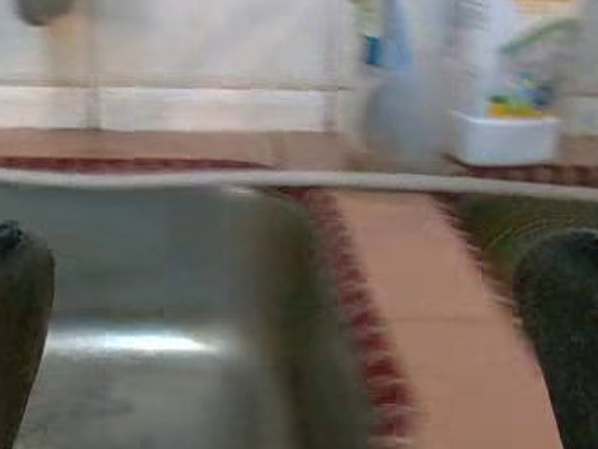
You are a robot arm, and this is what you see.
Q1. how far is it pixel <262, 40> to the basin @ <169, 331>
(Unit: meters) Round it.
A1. 0.24

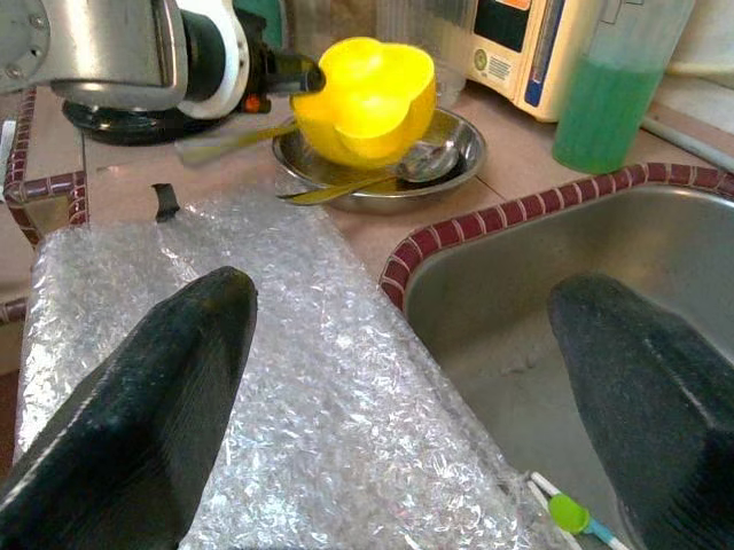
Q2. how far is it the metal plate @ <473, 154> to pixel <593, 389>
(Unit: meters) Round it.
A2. 0.30

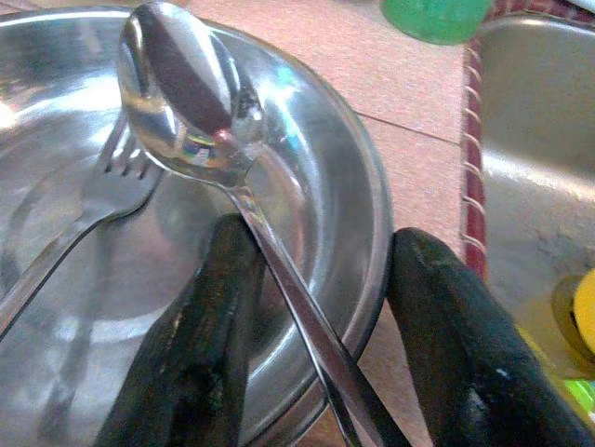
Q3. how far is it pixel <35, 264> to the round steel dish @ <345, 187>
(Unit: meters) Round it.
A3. 0.10

